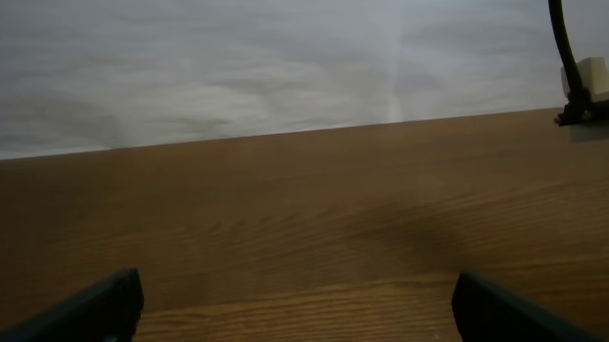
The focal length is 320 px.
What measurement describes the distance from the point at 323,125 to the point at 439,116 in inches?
9.51

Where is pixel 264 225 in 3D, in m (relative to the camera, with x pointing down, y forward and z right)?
(0.067, 0.393, -0.049)

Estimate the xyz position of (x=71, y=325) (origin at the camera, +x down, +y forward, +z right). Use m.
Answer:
(0.035, 0.070, -0.052)

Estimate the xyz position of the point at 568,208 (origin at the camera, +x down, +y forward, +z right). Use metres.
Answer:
(0.046, 0.397, 0.318)

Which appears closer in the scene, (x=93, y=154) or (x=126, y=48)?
(x=126, y=48)

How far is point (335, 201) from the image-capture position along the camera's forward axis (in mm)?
430

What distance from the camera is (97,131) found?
1.897 feet

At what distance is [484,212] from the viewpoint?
1.305 ft

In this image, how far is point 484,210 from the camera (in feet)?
1.312

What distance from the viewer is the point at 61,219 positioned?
41.8 centimetres

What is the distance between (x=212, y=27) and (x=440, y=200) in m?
0.447

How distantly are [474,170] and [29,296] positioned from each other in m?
0.569

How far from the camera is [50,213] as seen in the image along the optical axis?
43.1 cm

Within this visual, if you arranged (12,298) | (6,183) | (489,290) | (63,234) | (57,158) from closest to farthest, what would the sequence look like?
(489,290), (12,298), (63,234), (6,183), (57,158)

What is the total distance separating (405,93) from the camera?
2.109 ft

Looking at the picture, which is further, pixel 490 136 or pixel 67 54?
pixel 490 136

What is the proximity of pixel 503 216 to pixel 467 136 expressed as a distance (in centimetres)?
24.3

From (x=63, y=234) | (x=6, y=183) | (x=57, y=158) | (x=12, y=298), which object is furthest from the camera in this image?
(x=57, y=158)

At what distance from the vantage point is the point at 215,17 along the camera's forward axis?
530 millimetres

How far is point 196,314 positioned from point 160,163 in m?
0.338

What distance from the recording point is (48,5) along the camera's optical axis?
0.476 metres

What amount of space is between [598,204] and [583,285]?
6.27 inches

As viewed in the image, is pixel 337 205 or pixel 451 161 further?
pixel 451 161
